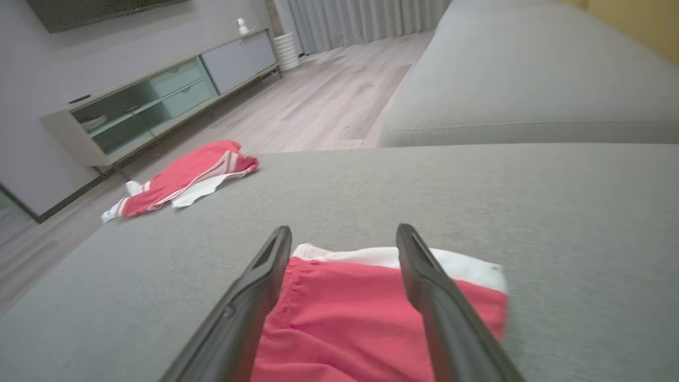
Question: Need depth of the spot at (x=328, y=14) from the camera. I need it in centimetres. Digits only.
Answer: 334

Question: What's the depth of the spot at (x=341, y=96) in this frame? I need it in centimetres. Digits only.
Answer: 189

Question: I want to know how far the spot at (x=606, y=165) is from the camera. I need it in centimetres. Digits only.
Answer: 25

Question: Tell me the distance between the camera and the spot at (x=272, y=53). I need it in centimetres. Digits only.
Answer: 275

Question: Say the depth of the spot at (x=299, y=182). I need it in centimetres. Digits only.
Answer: 37

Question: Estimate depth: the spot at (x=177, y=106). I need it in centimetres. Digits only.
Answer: 192

